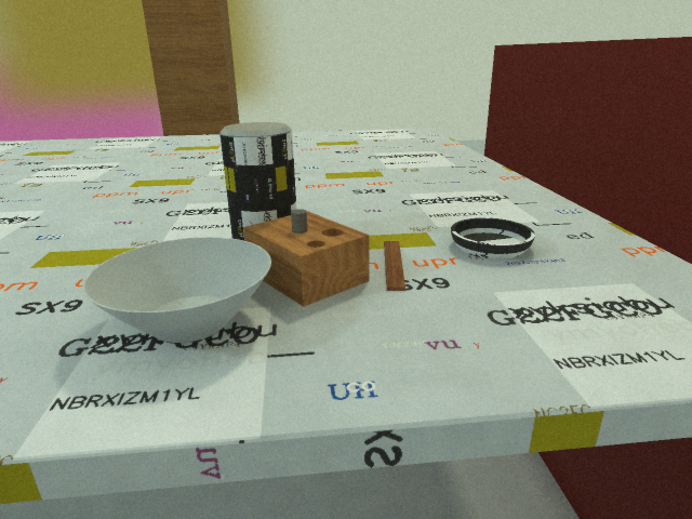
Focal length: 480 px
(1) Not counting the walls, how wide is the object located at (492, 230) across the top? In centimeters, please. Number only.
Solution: 7.4
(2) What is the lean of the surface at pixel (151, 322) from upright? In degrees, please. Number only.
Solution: 37
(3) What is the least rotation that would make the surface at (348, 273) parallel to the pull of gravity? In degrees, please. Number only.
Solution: 0
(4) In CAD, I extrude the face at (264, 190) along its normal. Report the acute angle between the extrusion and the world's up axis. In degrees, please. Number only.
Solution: 90
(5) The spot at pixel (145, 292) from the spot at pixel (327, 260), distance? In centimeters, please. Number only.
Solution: 14.1
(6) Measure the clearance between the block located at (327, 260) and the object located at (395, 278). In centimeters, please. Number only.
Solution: 1.5
